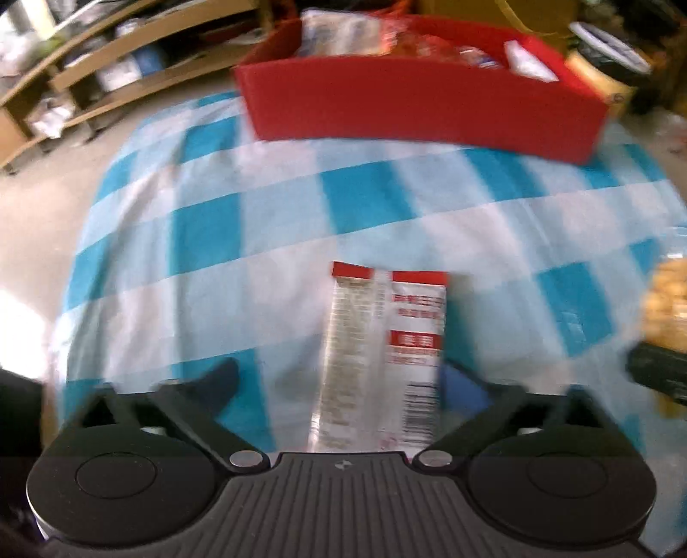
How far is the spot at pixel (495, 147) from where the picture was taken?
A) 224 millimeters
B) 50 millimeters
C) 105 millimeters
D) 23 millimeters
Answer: A
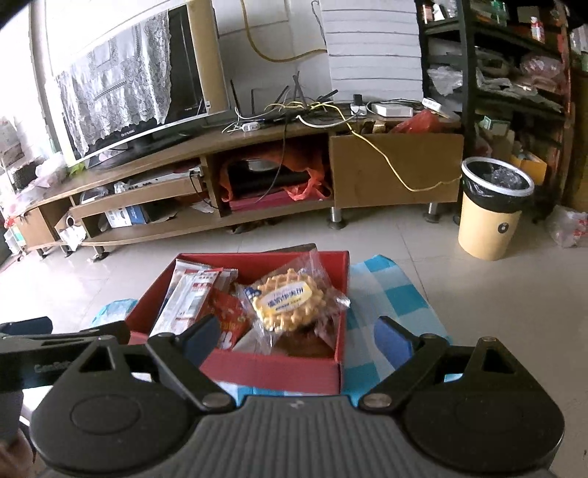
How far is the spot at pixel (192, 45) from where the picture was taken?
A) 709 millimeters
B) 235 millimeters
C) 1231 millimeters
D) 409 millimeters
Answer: A
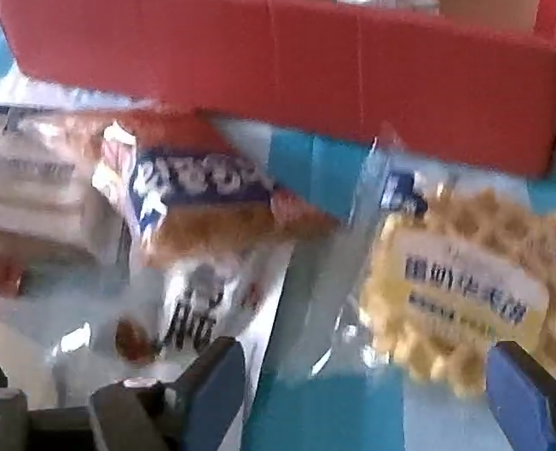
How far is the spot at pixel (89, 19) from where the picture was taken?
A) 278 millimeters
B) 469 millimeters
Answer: A
